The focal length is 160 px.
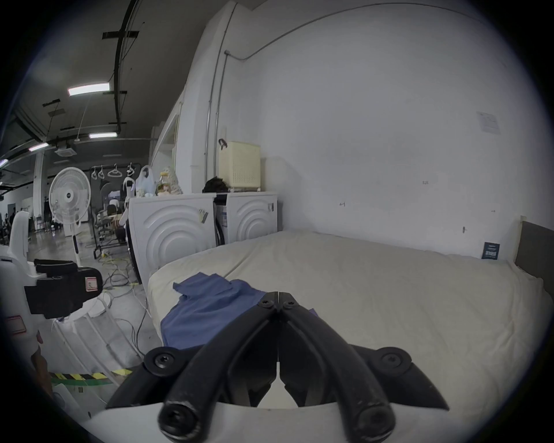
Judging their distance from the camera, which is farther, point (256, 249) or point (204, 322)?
point (256, 249)

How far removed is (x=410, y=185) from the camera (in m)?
0.866

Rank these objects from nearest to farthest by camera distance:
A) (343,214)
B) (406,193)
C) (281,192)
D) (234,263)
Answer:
(234,263) < (406,193) < (343,214) < (281,192)

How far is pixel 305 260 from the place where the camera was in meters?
0.760

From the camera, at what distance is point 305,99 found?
130.2cm

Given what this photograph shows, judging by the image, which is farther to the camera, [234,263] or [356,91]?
[356,91]

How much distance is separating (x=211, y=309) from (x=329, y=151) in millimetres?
1356

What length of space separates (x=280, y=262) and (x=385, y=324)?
51.8 centimetres

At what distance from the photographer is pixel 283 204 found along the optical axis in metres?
1.687

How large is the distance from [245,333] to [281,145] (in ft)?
5.756

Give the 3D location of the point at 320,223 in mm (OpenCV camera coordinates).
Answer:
(383, 11, 1403)

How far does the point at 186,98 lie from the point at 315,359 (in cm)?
308.9

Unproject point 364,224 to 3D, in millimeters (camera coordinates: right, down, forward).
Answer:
(664, 21, 1137)

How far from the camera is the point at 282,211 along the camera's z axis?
1.698 meters

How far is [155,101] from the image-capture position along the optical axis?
4.072 m

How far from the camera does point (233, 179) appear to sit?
1.434 metres

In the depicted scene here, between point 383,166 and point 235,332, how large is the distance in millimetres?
1289

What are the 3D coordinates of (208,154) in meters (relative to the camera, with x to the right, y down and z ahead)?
(-0.854, -0.837, 1.814)

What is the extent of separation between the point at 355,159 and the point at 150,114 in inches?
336.66

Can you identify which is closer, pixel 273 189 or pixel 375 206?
pixel 375 206

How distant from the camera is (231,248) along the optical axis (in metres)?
0.929

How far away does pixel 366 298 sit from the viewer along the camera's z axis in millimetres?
439

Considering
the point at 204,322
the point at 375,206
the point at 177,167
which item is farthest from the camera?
the point at 177,167
